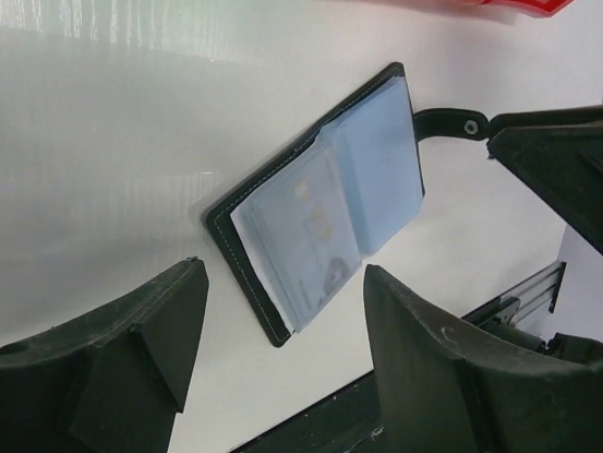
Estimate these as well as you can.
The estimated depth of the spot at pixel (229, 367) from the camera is 23.3 cm.
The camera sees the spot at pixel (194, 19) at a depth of 16.6 cm.
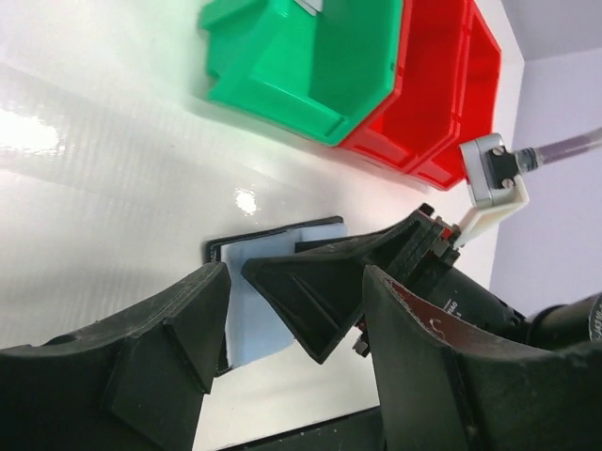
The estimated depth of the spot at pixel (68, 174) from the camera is 19.2 cm.
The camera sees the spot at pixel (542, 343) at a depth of 18.1 cm.
